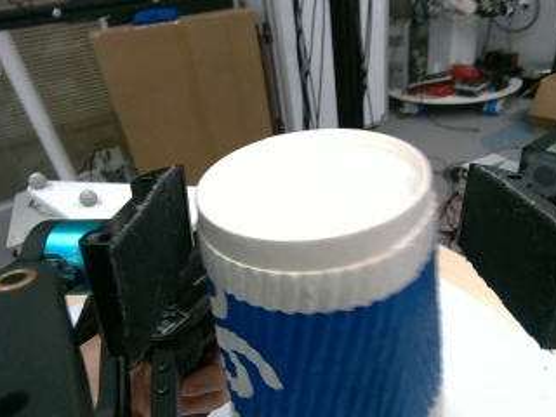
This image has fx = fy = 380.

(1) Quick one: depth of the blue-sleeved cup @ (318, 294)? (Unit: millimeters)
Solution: 73
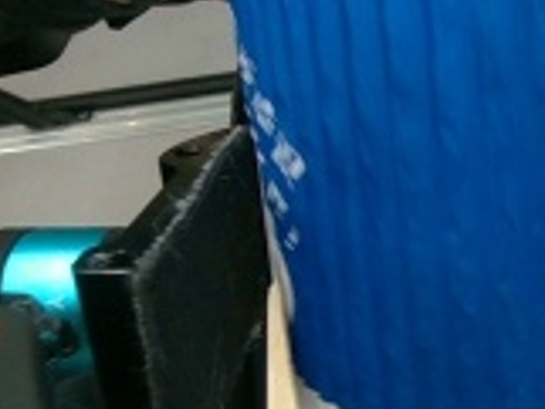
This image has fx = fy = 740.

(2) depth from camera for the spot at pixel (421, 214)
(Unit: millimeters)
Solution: 72
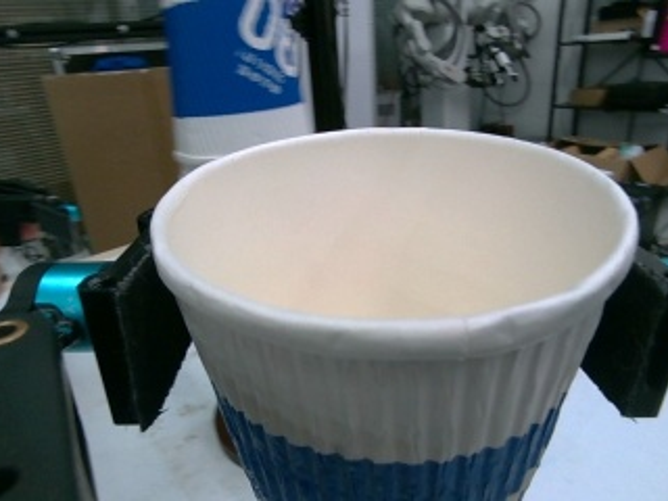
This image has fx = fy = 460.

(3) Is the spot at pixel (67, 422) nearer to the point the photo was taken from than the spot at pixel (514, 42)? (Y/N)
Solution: Y
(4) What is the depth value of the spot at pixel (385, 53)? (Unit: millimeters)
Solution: 3243
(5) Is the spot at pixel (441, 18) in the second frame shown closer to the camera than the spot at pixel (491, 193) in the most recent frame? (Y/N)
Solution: Y
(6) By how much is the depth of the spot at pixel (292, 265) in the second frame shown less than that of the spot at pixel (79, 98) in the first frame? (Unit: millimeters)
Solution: 2159
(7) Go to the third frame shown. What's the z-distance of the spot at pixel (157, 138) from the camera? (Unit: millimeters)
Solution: 1920
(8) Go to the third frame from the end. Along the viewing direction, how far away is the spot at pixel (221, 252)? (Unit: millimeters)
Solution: 82
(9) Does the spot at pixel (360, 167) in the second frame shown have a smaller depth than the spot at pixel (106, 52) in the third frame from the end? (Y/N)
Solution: Y
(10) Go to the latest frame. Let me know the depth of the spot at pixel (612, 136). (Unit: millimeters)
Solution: 3076
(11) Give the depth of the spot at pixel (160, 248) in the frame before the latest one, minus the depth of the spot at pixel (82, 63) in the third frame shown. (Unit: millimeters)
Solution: -1802
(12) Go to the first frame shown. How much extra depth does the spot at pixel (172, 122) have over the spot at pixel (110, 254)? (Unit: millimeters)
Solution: 1794
